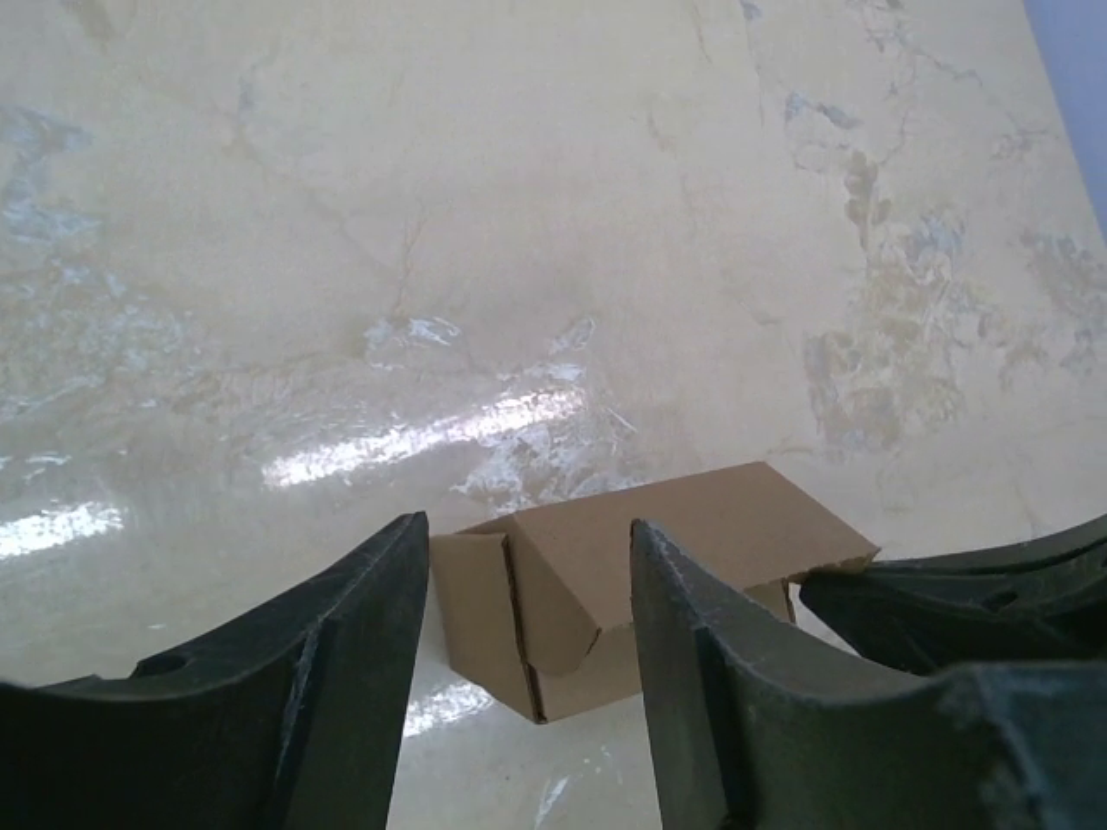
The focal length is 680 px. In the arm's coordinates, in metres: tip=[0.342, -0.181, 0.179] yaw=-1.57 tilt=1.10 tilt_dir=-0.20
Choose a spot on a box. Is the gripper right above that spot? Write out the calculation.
Box: at (531, 583)
Going straight down, the gripper lands at: (398, 550)
Offset right in the image ≈ 0.023 m
Offset up in the image ≈ -0.013 m
Image right, in the arm's axes = (cos(yaw), sin(yaw)) = (cos(-1.57), sin(-1.57)) = (0.001, -1.000)
Image up, in the arm's axes = (-sin(yaw), cos(yaw)) = (1.000, 0.001)
Move = offset right × image right + offset up × image up = 0.023 × (0.001, -1.000) + (-0.013) × (1.000, 0.001) = (-0.013, -0.023) m
Goal = tip + move = (0.342, -0.181) + (-0.013, -0.023) = (0.329, -0.204) m
Length of the move = √((-0.013)² + (-0.023)²) = 0.026 m
Lined up (within 0.02 m)? 0.026 ≥ 0.02, so no
